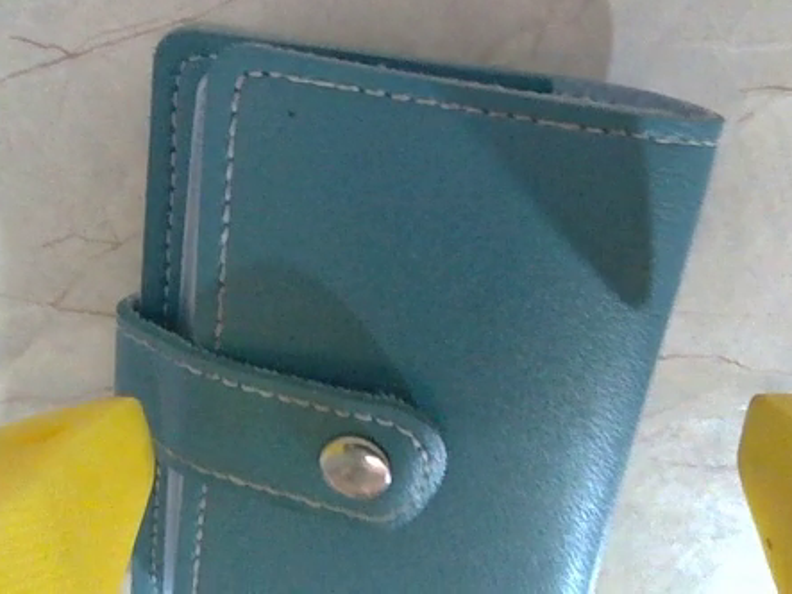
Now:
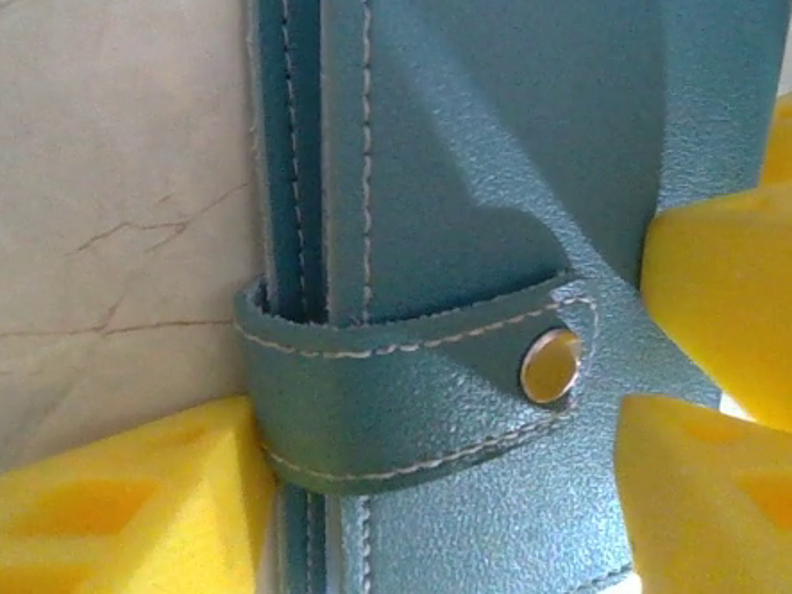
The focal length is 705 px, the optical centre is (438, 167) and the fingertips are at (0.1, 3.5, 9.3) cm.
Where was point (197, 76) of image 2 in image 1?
[128, 138]
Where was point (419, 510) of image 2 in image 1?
[249, 524]
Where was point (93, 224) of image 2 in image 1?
[53, 231]
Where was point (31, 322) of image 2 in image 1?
[9, 289]
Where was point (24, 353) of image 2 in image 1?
[3, 309]
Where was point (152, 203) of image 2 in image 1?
[95, 224]
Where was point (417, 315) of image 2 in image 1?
[244, 361]
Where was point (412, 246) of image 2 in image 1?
[258, 308]
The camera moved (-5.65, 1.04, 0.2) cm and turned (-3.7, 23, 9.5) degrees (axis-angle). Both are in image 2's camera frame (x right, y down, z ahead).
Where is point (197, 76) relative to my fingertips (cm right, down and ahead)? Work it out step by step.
In image 1: (128, 138)
Lens distortion: small
Without the rotation = (128, 138) rotated by (3.7, -23, -9.5) degrees = (-317, 173)
Shift in x = -317 − 197 = -514 px
Pixels from centre = -317 − 438 = -755 px
Depth = (focal length × move right − pixels from centre × move ahead) / shift = (705 × (-5.65) − (-755) × 0.2) / (-514) = (-3983.25 − (-151)) / (-514) = -3832.25 / (-514) = 7.5 cm
Right of the camera = (x − centre x) × depth / focal length = (197 − 438) × 7.5 / 705 = -2.6 cm
Down from the camera = (y − centre y) × depth / focal length = (76 − 167) × 7.5 / 705 = -1.0 cm
From the fingertips = (right, down, depth) − fingertips = (-2.6, -1.0, 7.5) − (0.1, 3.5, 9.3) = (-2.7, -4.5, -1.8) cm
Would closing now pinch that exact spot? no
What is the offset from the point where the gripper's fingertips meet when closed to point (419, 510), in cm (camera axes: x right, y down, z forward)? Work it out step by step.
In image 1: (249, 524)
Lens distortion: small
Without the rotation = (249, 524) rotated by (3.7, -23, -9.5) degrees = (-21, 587)
Shift in x = -21 − 419 = -440 px
Pixels from centre = -21 − 438 = -459 px
Depth = (focal length × move right − pixels from centre × move ahead) / shift = (705 × (-5.65) − (-459) × 0.2) / (-440) = (-3983.25 − (-91.8)) / (-440) = -3891.45 / (-440) = 8.8 cm
Right of the camera = (x − centre x) × depth / focal length = (419 − 438) × 8.8 / 705 = -0.2 cm
Down from the camera = (y − centre y) × depth / focal length = (510 − 167) × 8.8 / 705 = 4.3 cm
From the fingertips = (right, down, depth) − fingertips = (-0.2, 4.3, 8.8) − (0.1, 3.5, 9.3) = (-0.3, 0.8, -0.5) cm
Would closing now pinch that exact spot? yes
